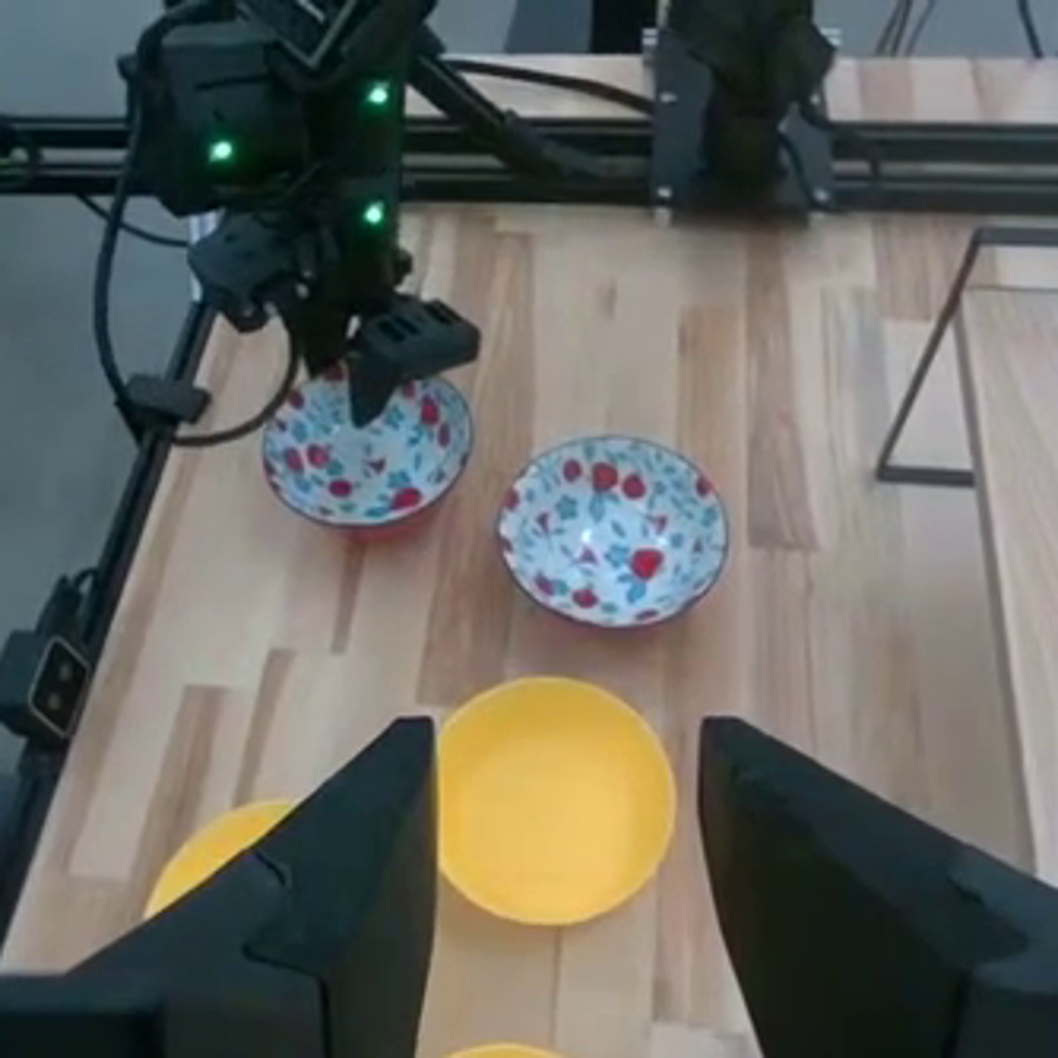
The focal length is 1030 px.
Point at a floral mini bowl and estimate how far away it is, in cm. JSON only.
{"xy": [609, 524], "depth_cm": 59.0}
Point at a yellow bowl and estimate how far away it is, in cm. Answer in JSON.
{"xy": [552, 761], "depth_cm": 52.9}
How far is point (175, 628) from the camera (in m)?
0.595
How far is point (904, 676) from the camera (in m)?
0.544
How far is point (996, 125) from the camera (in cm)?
74.4
